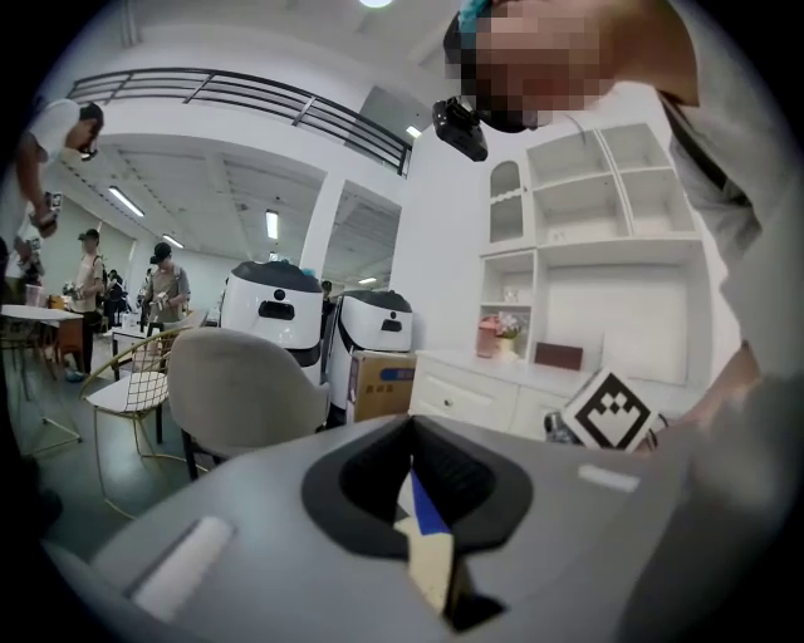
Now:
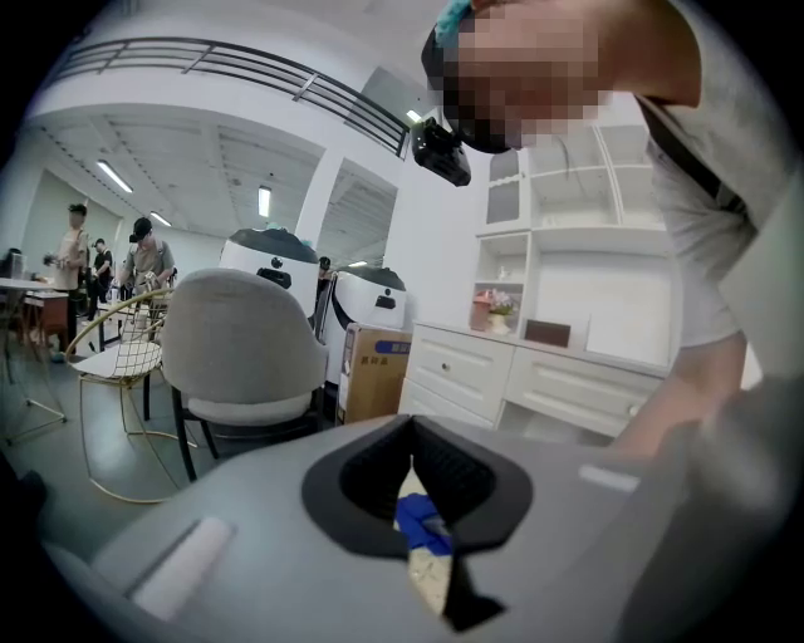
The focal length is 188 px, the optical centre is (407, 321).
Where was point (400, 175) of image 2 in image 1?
[402, 193]
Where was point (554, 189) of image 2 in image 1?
[559, 199]
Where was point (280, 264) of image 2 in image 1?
[283, 295]
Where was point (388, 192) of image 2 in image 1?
[392, 211]
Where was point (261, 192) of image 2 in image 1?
[269, 216]
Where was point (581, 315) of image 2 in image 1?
[593, 335]
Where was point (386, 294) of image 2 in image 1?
[391, 317]
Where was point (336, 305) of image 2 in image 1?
[342, 330]
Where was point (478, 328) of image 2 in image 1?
[484, 354]
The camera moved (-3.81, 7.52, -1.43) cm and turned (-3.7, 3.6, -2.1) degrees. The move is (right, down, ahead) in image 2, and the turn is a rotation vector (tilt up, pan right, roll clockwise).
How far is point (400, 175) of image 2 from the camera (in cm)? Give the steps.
Match in image 1: (402, 193)
Lens distortion: too large to triangulate
Depth ≈ 202.1 cm
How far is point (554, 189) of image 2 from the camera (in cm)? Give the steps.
Match in image 1: (559, 199)
Lens distortion: too large to triangulate
Depth ≈ 73.0 cm
